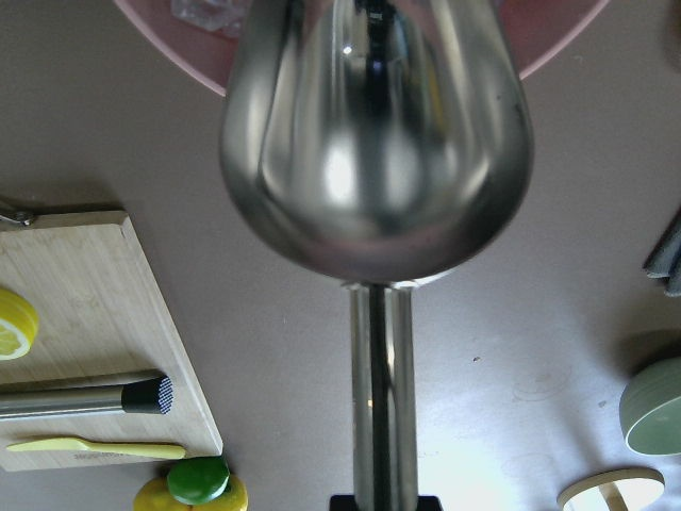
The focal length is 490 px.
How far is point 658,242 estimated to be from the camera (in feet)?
1.278

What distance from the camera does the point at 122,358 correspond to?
418 millimetres

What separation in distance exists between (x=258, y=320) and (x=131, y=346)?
4.16 inches

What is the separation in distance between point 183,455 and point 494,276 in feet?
1.218

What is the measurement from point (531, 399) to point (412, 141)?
0.505 meters

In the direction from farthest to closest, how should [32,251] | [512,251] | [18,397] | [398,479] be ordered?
1. [18,397]
2. [512,251]
3. [32,251]
4. [398,479]

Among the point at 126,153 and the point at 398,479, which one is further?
the point at 126,153

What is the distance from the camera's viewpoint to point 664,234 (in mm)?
385

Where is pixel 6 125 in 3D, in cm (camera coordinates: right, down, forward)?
(-20.0, -7.7, 29.3)

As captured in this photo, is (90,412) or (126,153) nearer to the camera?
(126,153)

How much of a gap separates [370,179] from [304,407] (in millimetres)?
450

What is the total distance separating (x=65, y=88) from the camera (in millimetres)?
280

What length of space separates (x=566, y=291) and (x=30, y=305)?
1.408 feet

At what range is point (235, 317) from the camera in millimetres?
418

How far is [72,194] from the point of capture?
327 mm

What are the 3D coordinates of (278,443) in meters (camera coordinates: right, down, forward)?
(-0.073, 0.217, 0.564)

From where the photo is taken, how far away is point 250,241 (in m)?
0.363

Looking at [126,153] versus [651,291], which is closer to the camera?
[126,153]

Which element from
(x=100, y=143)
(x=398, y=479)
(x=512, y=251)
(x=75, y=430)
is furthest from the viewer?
(x=75, y=430)

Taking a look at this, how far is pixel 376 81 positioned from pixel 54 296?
0.348 m

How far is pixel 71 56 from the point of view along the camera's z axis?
0.269m

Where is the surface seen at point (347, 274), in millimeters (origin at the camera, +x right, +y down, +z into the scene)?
(1, 5, 114)

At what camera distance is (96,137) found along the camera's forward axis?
30.2 centimetres
